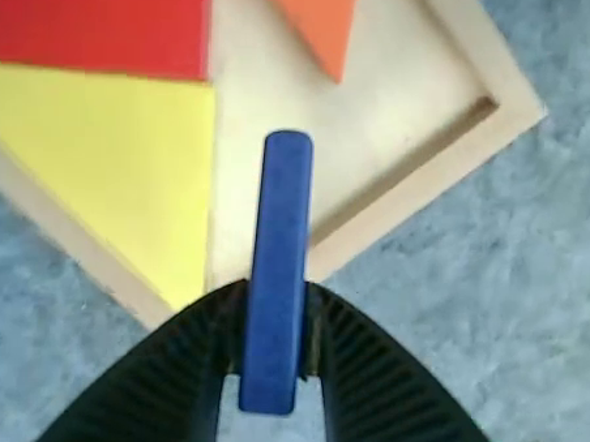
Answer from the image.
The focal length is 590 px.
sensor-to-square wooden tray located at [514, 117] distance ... 15.1 cm
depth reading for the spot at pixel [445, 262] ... 17.5 cm
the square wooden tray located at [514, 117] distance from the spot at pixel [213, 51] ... 8.0 cm
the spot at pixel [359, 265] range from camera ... 17.5 cm
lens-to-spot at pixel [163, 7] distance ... 13.5 cm
